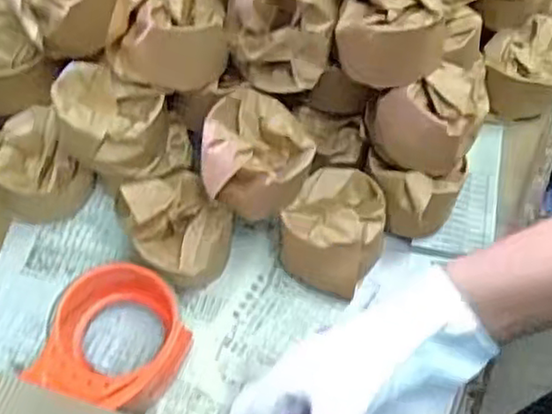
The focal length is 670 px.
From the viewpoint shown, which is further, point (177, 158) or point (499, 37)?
point (499, 37)

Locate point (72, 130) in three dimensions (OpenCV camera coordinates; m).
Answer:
(-0.140, -0.053, 0.467)

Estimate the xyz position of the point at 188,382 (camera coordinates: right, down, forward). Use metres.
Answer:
(-0.062, 0.125, 0.480)

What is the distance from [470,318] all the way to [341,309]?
16.6 centimetres

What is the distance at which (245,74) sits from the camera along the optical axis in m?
0.49

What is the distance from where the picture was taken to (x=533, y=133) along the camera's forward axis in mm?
586

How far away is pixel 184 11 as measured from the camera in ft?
1.51

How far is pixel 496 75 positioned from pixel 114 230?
345 mm

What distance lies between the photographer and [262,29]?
45.7 centimetres

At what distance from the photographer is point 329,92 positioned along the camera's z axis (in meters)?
0.53

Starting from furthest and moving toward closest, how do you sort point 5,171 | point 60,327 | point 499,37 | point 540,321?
point 499,37
point 5,171
point 60,327
point 540,321

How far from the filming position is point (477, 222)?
540mm

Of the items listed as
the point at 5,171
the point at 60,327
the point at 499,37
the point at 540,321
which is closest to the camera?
the point at 540,321

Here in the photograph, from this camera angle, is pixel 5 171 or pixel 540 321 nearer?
pixel 540 321

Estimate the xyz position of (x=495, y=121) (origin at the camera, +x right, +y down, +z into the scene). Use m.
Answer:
(0.194, -0.075, 0.592)

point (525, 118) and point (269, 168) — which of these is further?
point (525, 118)

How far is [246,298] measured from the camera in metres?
0.51

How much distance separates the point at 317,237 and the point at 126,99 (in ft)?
0.55

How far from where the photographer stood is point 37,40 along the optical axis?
0.47m

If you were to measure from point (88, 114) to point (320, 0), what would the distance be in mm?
175

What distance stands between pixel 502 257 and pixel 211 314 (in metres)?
0.23

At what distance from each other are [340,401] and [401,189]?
7.50 inches

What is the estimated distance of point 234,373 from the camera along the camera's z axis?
0.49 m
